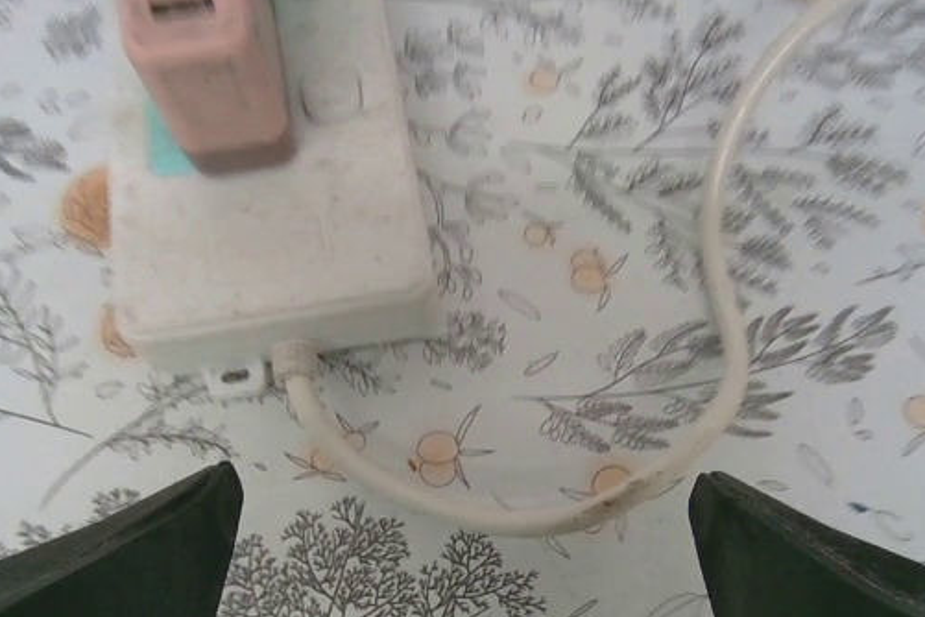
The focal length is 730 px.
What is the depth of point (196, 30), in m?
0.141
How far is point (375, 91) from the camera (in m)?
0.191
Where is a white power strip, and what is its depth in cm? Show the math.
Location: (235, 266)
Edge pixels: (114, 201), (408, 146)
Apparent span = sqrt((408 - 114)**2 + (201 - 146)**2) = 299 px
True span ~ 7.5 cm
Distance from the camera = focal length * true span / apparent span = 730 * 7.5 / 299 = 18.3 cm
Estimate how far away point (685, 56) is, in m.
0.234
